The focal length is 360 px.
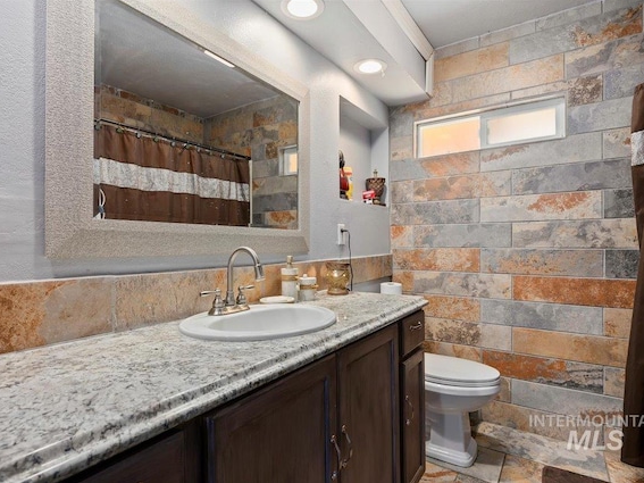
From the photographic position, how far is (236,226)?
4.91 ft

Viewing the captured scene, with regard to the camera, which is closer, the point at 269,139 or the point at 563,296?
the point at 269,139

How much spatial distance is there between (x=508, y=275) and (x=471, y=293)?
0.81ft

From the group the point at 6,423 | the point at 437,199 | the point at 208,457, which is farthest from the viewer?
the point at 437,199

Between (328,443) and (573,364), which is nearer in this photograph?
(328,443)

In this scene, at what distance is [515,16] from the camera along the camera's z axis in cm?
224

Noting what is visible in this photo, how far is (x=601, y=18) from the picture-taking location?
210 cm

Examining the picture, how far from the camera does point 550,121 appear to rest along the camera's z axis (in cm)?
229

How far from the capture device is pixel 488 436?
2.21 m

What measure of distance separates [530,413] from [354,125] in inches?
85.2

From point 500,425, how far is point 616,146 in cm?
177

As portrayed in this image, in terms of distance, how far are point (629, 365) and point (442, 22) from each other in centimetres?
215

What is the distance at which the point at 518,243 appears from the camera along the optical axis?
229cm

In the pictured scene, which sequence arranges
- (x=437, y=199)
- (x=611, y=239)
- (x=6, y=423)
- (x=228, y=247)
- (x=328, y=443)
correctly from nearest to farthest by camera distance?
(x=6, y=423), (x=328, y=443), (x=228, y=247), (x=611, y=239), (x=437, y=199)

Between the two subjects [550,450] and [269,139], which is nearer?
[269,139]

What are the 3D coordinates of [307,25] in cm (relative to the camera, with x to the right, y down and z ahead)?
(-7, -104, 174)

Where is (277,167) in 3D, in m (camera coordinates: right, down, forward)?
(-0.22, -0.35, 1.73)

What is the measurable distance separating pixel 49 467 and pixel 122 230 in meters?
0.75

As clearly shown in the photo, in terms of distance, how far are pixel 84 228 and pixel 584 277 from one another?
2449mm

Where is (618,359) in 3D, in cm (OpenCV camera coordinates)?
(160, 64, 204)

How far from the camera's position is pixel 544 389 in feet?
7.26

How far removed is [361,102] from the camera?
2.40m

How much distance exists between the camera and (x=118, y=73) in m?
1.09
